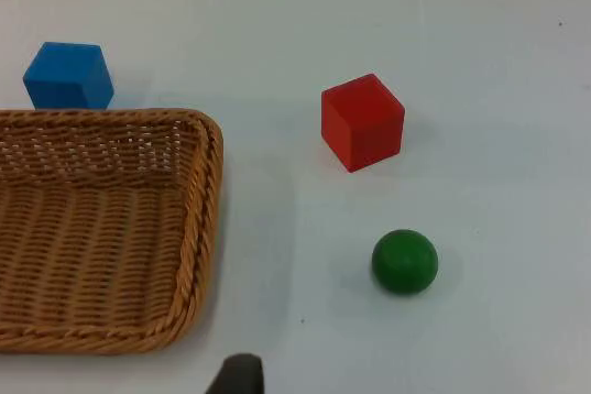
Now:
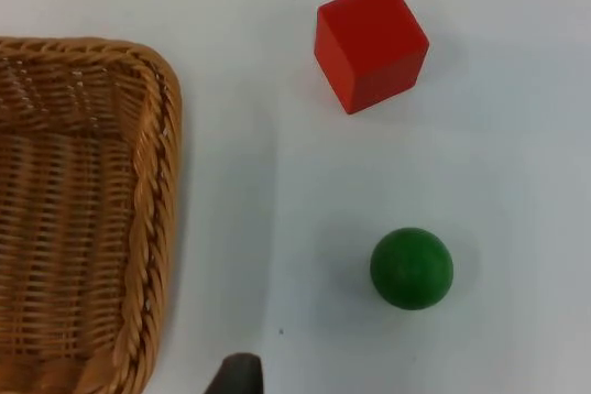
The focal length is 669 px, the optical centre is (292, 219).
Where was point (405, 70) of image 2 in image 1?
[390, 133]
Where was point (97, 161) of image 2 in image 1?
[156, 202]
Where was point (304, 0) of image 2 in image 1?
[313, 104]
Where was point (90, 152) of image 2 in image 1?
[152, 197]
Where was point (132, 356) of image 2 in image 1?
[185, 298]
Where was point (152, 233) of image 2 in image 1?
[201, 221]
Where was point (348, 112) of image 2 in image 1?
[349, 170]
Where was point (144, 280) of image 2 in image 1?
[195, 250]
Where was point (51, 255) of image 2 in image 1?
[118, 266]
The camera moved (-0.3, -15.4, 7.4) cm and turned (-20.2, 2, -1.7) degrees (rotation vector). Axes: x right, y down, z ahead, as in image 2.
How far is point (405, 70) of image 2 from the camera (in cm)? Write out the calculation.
Match in image 1: (390, 133)
Lens distortion: small
Without the rotation = (390, 133) rotated by (20.2, -2, 1.7) degrees = (383, -125)
Shift in y = -125 - 70 = -195 px
Pixels from centre = -125 - 219 = -344 px
Depth = (focal length * move down - pixels from centre * move ahead) / shift = (669 * (-15.4) - (-344) * 7.4) / (-195) = (-10302.6 - (-2545.6)) / (-195) = -7757 / (-195) = 39.8 cm
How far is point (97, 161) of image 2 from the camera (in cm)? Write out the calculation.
Match in image 1: (156, 202)
Lens distortion: small
Without the rotation = (156, 202) rotated by (20.2, -2, 1.7) degrees = (124, -53)
Shift in y = -53 - 161 = -214 px
Pixels from centre = -53 - 219 = -272 px
Depth = (focal length * move down - pixels from centre * move ahead) / shift = (669 * (-15.4) - (-272) * 7.4) / (-214) = (-10302.6 - (-2012.8)) / (-214) = -8289.8 / (-214) = 38.7 cm
